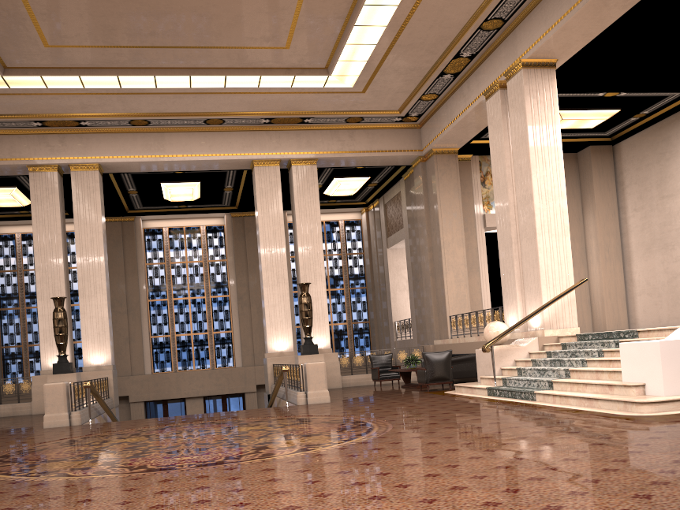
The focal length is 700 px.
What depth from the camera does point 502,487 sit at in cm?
448

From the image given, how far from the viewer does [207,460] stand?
677cm

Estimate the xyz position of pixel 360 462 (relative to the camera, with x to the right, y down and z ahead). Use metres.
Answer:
(0.18, 1.81, 5.93)

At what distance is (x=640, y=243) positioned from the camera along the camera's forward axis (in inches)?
772

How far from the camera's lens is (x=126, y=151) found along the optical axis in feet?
60.6

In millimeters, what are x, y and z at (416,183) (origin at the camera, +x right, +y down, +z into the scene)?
(2224, -2074, 20716)

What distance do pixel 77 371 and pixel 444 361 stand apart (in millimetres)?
15412

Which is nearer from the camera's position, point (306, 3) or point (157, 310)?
point (306, 3)

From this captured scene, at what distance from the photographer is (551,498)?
4.07 meters

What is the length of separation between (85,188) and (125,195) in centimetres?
422

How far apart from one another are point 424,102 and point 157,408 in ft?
46.0

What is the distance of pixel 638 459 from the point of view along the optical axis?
5.13 m

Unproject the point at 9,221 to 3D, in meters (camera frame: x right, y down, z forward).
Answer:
(-11.42, -1.16, 24.09)

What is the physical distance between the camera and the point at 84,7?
12858mm

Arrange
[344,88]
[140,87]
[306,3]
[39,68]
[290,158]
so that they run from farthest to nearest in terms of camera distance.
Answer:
[290,158] → [344,88] → [140,87] → [39,68] → [306,3]

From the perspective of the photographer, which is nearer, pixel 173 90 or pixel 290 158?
pixel 173 90

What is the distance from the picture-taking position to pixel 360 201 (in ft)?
86.3

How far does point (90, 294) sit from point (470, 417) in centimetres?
1221

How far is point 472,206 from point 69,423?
12658 millimetres

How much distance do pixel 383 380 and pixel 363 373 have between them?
803cm

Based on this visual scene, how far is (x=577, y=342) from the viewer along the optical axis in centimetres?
1203

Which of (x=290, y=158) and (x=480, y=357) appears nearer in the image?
(x=480, y=357)

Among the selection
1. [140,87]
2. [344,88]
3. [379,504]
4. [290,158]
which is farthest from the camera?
[290,158]
